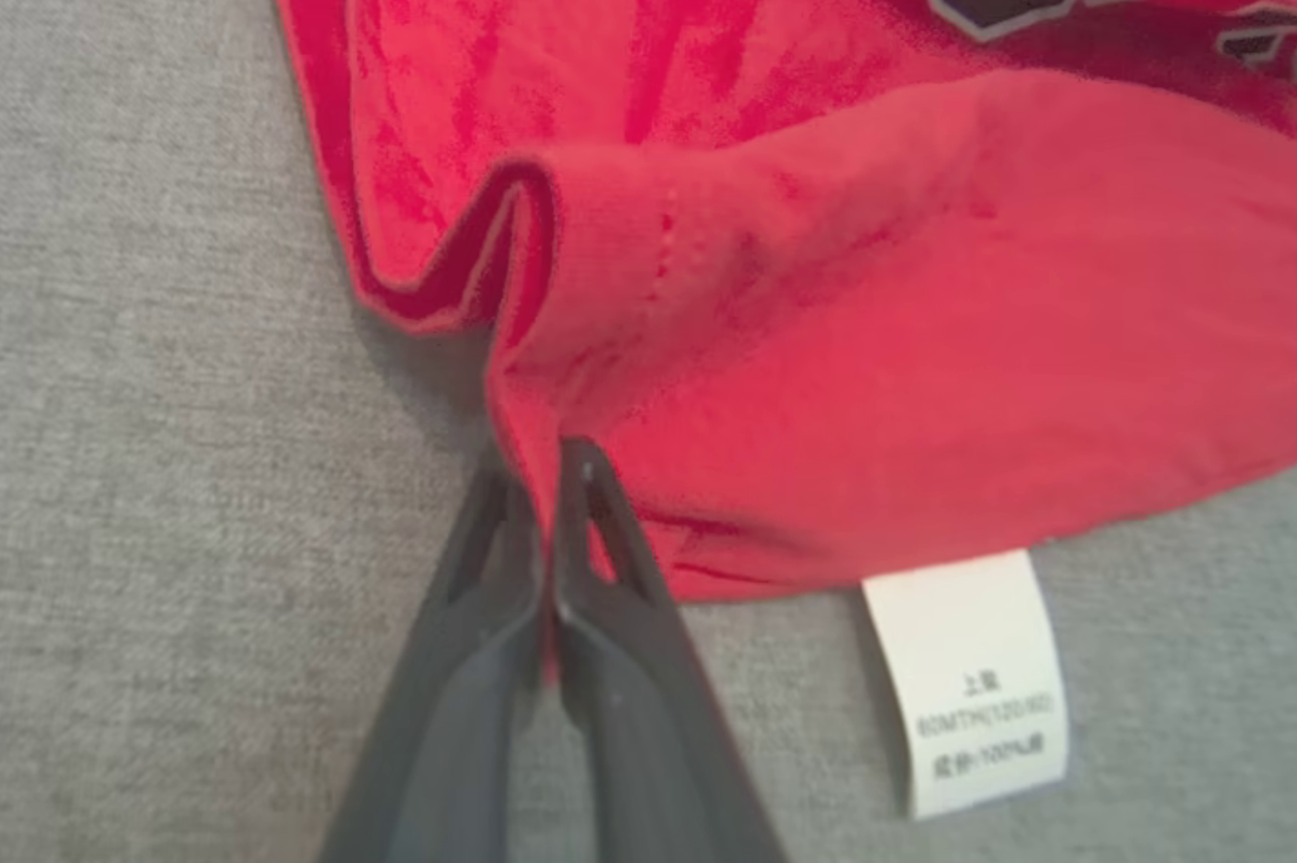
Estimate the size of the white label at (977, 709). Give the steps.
True size ≈ 3.1 cm
Opposite edges: (947, 564), (996, 798)
Size in the image = √((996 − 947)² + (798 − 564)²) = 239 px
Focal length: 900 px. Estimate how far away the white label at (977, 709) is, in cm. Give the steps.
Depth = focal length × true size ÷ size in the image = 900 × 3.1 ÷ 239 = 11.7 cm
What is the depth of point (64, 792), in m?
0.094
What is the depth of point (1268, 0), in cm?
16.0
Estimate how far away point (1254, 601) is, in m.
0.144
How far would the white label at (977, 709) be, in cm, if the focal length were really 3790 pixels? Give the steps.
Depth = focal length × true size ÷ size in the image = 3790 × 3.1 ÷ 239 = 49.2 cm
